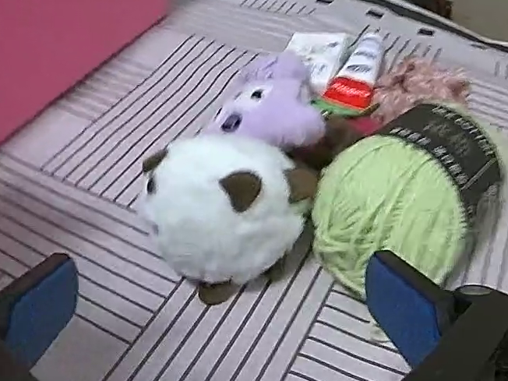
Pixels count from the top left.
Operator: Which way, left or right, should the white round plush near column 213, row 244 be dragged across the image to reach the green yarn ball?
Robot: Right
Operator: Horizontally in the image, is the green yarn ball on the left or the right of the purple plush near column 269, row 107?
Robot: Right
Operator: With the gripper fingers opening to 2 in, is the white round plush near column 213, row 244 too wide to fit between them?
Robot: Yes
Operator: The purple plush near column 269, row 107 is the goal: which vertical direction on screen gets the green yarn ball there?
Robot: Up
